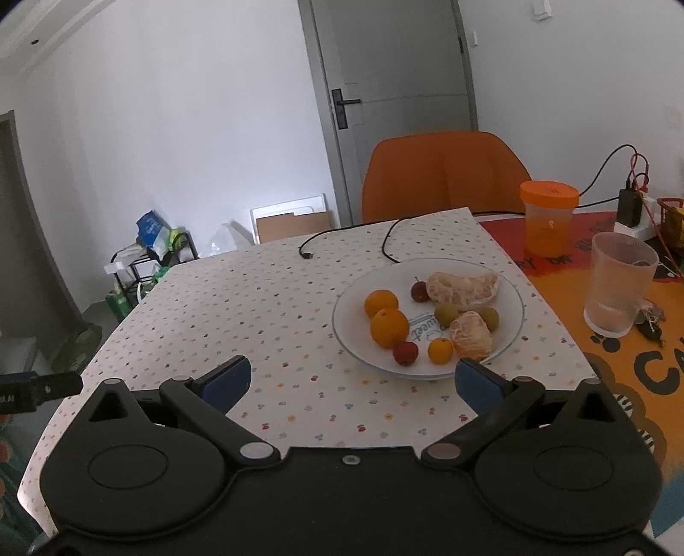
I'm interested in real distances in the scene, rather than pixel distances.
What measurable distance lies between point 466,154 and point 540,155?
1.816 feet

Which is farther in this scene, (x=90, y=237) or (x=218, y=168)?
(x=90, y=237)

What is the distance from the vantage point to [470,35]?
1.25 meters

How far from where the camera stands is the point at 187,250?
192.9cm

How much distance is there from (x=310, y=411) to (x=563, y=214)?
446 mm

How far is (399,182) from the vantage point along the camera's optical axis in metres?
0.79

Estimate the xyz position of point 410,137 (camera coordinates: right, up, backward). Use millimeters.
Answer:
(162, 407, -814)

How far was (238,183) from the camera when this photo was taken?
5.837 ft

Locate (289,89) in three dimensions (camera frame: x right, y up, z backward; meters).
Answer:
(-0.345, 1.077, -1.517)

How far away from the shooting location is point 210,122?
1.58 metres

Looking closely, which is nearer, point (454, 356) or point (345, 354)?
point (454, 356)

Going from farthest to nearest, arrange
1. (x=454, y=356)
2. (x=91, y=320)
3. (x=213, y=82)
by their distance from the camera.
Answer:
(x=91, y=320)
(x=213, y=82)
(x=454, y=356)

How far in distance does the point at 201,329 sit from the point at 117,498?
0.45 metres

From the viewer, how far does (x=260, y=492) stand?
0.04 m

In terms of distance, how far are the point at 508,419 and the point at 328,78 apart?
6.016 feet

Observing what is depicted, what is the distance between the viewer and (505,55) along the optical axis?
1.02 m

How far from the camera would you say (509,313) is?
31.2 cm
